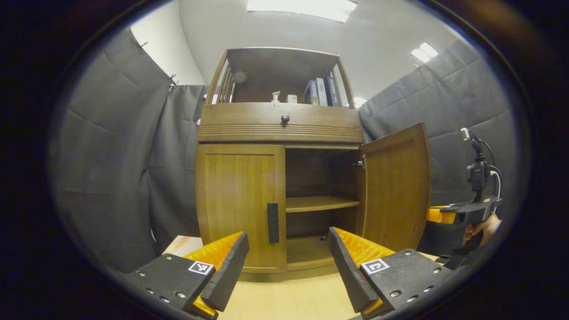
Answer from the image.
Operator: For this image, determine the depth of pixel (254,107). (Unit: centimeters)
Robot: 51.3cm
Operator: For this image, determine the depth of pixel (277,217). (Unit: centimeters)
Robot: 44.8cm
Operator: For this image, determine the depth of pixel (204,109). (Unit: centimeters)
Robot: 49.0cm
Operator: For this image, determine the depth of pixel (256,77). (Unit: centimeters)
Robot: 86.6cm
